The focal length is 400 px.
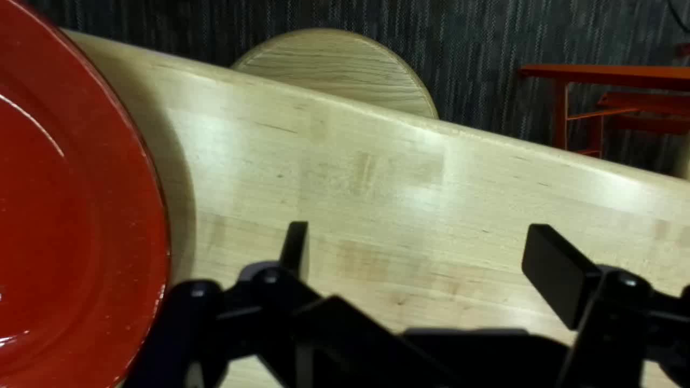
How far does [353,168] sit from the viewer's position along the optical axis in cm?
22.5

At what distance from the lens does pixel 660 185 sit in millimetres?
243

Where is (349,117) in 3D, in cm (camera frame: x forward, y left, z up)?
(21.9, -0.2, 4.3)

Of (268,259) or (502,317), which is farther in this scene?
(502,317)

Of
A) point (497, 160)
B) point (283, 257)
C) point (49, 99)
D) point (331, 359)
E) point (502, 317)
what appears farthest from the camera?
point (502, 317)

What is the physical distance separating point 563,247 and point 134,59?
0.705ft

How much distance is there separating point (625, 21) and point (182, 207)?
137.3 cm

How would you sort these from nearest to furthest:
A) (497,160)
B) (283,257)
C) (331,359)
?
(331,359)
(283,257)
(497,160)

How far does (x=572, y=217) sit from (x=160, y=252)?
0.236m

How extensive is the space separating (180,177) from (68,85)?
0.216 feet

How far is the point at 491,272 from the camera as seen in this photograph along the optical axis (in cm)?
24.5

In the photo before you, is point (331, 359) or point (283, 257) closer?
point (331, 359)

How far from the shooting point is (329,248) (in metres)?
0.232

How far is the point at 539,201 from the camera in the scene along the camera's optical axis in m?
0.238

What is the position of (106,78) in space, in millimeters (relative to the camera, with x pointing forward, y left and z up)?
(205, 124, 60)

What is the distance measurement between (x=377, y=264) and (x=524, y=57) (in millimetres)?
1118

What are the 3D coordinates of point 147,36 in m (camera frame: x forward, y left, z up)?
(1.037, 0.519, 0.415)

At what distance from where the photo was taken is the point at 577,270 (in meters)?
0.125

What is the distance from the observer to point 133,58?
0.670 feet

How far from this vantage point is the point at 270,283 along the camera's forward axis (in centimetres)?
11.0

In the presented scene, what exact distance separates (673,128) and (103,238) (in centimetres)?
134.5

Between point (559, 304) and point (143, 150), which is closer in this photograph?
point (559, 304)

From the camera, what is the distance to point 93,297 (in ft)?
0.707
